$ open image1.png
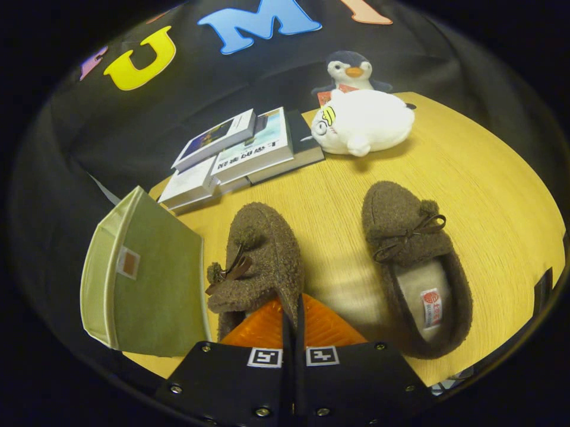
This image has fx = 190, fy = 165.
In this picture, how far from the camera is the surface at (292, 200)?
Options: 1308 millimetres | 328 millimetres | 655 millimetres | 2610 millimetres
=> 328 millimetres
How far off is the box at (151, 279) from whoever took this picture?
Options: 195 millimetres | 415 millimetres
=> 195 millimetres
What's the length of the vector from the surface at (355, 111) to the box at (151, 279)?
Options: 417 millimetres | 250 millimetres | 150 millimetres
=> 417 millimetres
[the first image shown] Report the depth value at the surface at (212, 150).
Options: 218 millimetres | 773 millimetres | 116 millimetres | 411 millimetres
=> 411 millimetres
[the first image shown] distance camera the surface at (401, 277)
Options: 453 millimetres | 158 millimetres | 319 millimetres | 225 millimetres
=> 158 millimetres
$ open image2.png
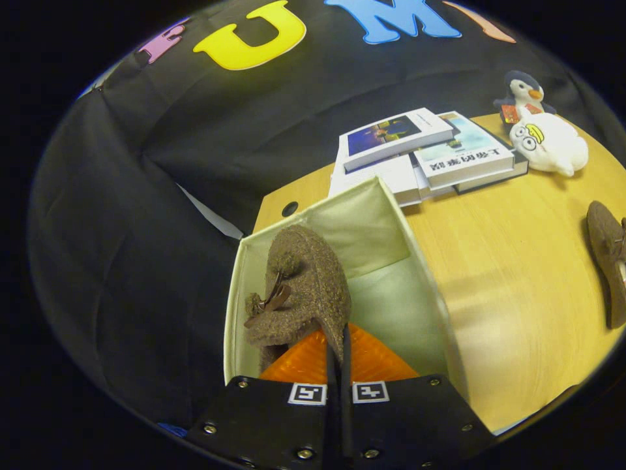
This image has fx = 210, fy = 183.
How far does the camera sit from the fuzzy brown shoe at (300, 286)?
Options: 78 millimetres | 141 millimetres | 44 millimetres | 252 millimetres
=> 141 millimetres
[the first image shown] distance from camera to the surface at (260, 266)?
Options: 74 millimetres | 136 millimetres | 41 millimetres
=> 136 millimetres
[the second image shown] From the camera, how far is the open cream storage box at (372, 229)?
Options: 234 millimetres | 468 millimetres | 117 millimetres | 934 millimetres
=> 234 millimetres
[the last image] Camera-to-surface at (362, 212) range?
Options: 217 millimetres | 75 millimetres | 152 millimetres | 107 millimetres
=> 217 millimetres
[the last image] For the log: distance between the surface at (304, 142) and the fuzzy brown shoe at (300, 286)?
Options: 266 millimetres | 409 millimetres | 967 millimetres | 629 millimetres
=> 629 millimetres
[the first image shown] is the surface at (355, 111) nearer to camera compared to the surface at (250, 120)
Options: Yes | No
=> Yes
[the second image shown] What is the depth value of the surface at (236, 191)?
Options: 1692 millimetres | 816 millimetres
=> 816 millimetres
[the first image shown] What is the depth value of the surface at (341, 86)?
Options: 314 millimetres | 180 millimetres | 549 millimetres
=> 314 millimetres
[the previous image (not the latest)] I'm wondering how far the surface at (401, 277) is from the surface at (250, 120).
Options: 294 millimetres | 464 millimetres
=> 464 millimetres
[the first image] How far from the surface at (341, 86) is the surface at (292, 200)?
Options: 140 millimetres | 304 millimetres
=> 304 millimetres
